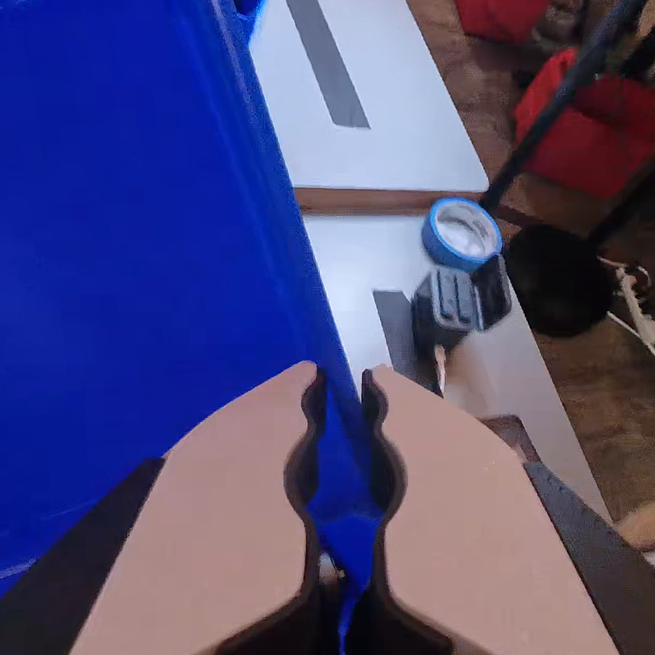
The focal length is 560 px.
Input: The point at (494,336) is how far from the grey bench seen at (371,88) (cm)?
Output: 35.2 cm
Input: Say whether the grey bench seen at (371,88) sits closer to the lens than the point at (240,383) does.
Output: no
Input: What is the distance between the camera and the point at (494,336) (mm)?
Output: 634 mm
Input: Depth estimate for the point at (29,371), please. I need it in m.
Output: 0.221 m
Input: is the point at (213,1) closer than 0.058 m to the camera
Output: no
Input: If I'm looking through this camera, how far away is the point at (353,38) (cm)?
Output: 79.4 cm
